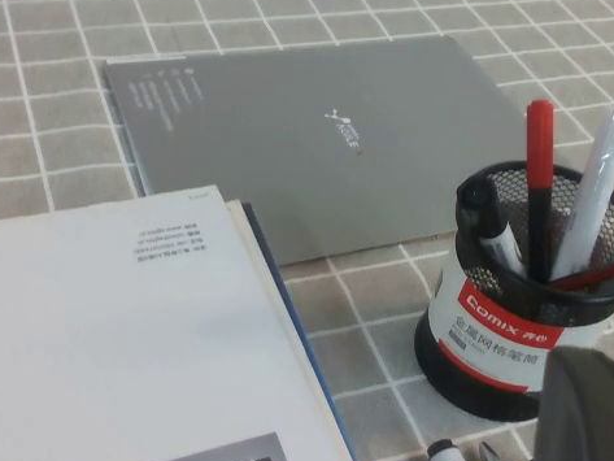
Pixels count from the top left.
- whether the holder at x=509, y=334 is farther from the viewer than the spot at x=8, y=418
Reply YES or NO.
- YES
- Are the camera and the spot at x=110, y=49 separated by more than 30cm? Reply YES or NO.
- YES
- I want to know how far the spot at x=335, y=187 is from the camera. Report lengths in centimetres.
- 50.2cm
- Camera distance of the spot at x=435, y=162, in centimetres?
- 53.3cm
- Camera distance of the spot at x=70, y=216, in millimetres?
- 383mm
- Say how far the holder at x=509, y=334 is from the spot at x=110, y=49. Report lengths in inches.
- 14.6in
